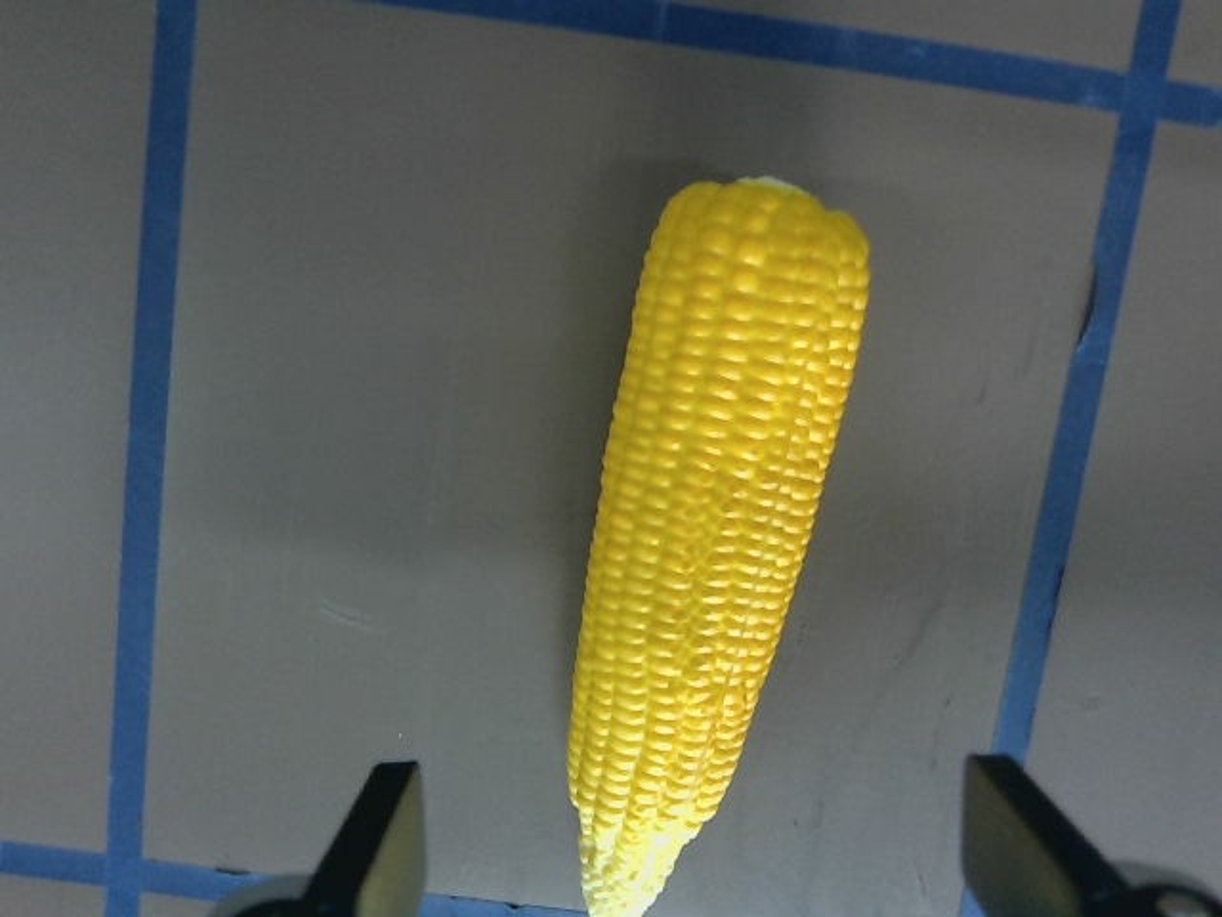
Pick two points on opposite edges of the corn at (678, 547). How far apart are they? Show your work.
Physical span ≈ 4.7 cm
Endpoints: (594, 530), (798, 572)
Apparent span = √((798 - 594)² + (572 - 530)²) = 208 px
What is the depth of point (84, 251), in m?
0.22
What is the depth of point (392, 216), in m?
0.22
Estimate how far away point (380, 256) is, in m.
0.22
